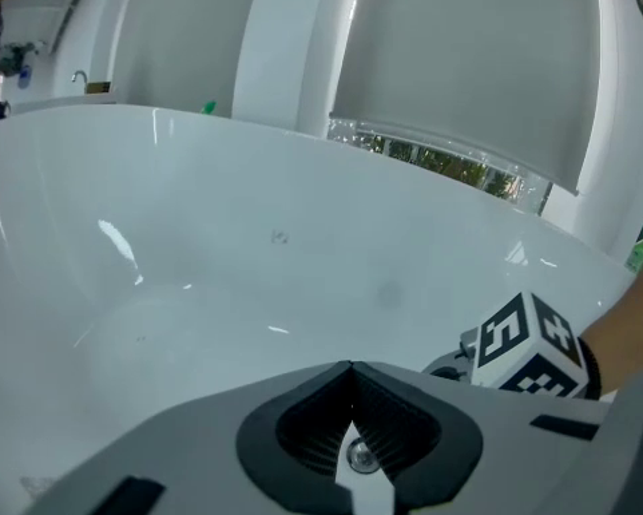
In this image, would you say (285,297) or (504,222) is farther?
(285,297)

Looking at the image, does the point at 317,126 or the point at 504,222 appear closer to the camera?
the point at 504,222

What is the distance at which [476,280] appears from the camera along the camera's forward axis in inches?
11.56

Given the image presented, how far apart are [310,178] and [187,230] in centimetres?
35.8

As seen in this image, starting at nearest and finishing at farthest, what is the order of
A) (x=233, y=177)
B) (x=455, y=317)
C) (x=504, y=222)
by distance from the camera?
(x=504, y=222)
(x=455, y=317)
(x=233, y=177)

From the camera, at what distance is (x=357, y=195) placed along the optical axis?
33.6 centimetres

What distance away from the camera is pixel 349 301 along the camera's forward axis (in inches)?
16.00

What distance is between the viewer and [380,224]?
0.336 m

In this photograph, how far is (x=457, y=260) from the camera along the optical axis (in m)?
0.299

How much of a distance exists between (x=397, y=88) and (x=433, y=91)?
91 mm

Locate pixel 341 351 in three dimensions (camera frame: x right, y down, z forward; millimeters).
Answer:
(43, 214, 432)

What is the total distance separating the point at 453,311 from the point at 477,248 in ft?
0.432

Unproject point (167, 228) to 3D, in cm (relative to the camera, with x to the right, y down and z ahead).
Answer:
(-41.6, -8.1, 48.6)

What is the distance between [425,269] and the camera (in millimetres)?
329

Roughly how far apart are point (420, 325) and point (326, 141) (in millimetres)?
395

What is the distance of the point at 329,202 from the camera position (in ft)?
1.182

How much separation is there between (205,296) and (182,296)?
0.073m

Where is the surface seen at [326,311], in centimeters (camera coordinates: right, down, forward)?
(1.1, 11.7, 43.0)

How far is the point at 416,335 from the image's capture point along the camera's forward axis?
370mm

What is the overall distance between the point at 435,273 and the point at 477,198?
14.7 centimetres

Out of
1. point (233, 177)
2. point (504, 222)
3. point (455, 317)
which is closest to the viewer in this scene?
point (504, 222)

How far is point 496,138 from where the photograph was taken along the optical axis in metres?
0.354
